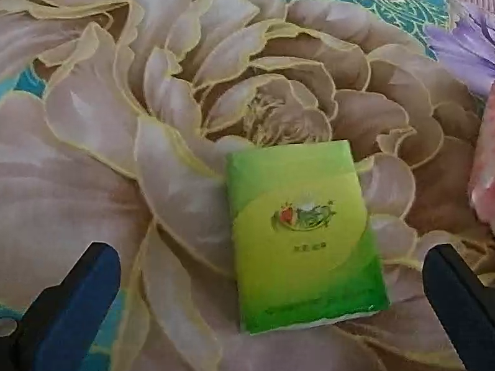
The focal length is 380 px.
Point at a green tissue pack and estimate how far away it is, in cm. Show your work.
Location: (306, 247)
Opposite edges: (234, 243), (368, 226)
Size in pixels = sqrt((368 - 234)**2 + (243 - 226)**2) = 135 px
Real size ~ 4.4 cm
Depth = focal length * real size / size in pixels = 380 * 4.4 / 135 = 12.4 cm
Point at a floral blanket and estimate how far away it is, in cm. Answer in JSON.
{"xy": [75, 96], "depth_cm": 16.5}
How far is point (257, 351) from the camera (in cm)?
11.6
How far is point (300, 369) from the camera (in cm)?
11.3
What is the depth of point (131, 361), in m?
0.108
